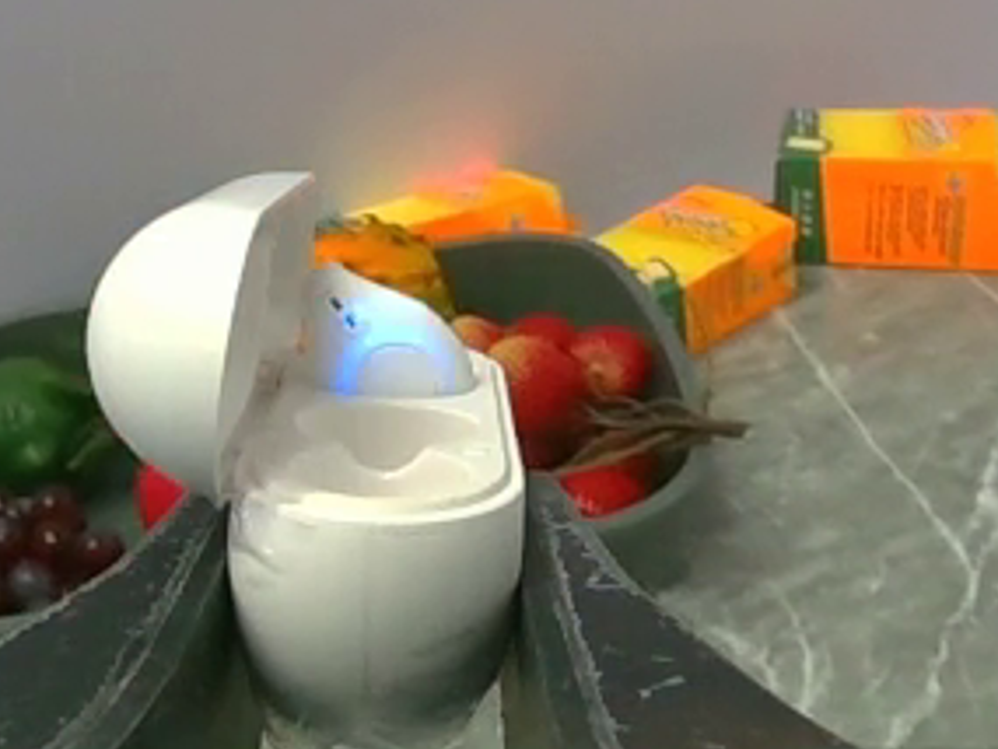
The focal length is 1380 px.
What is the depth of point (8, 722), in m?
0.080
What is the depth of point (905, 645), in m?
0.518
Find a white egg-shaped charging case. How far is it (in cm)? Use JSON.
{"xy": [288, 386], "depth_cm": 12.9}
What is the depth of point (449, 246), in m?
0.702
